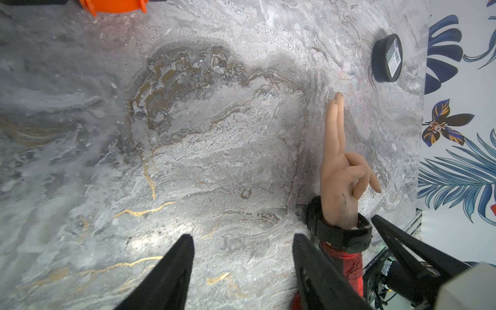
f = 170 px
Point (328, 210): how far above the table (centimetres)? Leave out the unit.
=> 3.4
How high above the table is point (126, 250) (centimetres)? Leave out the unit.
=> 0.0
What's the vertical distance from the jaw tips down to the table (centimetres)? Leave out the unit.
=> 9.0
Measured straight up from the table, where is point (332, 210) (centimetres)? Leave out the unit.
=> 3.8
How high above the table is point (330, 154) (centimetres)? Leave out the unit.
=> 2.8
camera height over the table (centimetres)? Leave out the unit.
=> 16.6
